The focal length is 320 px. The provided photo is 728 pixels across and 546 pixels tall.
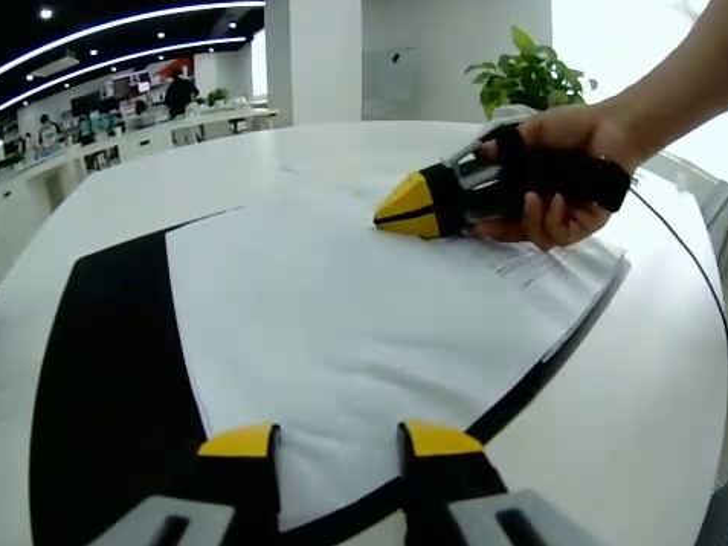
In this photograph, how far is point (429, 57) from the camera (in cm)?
264.9

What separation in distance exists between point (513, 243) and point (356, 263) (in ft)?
0.442

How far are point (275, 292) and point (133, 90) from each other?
526.2 cm

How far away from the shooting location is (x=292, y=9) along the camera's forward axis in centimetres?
200.1

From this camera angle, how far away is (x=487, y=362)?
0.487 ft

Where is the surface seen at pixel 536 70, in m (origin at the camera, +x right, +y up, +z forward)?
(0.497, 0.566, 0.676)

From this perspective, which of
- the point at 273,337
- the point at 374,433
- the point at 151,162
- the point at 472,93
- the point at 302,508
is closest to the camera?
the point at 302,508

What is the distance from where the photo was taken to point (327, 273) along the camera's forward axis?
0.215 m

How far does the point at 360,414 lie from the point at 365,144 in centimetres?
64.7

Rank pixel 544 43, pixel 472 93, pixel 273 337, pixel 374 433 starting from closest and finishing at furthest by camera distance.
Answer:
pixel 374 433 → pixel 273 337 → pixel 544 43 → pixel 472 93

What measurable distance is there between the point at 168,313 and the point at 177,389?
6.7cm

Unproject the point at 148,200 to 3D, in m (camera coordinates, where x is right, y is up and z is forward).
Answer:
(-0.308, 0.108, 0.381)

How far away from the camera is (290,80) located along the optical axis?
7.750 feet

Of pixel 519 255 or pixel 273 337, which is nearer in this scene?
pixel 273 337

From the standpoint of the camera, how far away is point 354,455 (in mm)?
110

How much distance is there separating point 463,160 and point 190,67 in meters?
7.355

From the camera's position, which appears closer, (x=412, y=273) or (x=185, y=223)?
(x=412, y=273)

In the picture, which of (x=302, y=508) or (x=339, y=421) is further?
(x=339, y=421)

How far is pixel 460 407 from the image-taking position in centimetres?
12.9

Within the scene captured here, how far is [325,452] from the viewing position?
0.111m

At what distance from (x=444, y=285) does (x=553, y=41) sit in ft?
9.071

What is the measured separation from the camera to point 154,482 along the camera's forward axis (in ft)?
0.291

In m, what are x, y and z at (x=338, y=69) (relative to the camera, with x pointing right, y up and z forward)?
(-0.205, 1.880, 2.529)
